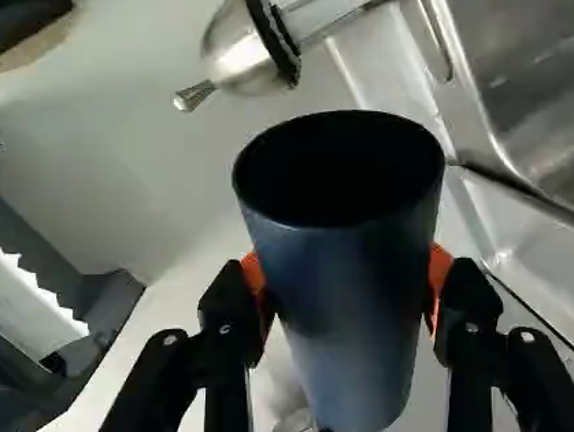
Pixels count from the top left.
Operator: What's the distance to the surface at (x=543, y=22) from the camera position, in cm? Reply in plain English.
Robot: The surface at (x=543, y=22) has a depth from the camera of 28.2 centimeters.
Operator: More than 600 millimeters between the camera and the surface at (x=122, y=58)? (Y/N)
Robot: N
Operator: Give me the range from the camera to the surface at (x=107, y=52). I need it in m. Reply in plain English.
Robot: The depth of the surface at (x=107, y=52) is 0.438 meters.
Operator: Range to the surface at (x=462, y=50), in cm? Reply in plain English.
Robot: In this image, the depth of the surface at (x=462, y=50) is roughly 30.2 centimeters.
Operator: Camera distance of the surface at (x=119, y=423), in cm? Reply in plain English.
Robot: Measured from the camera, the surface at (x=119, y=423) is 10.9 centimeters away.
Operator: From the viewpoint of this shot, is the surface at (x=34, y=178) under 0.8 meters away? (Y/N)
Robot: Y
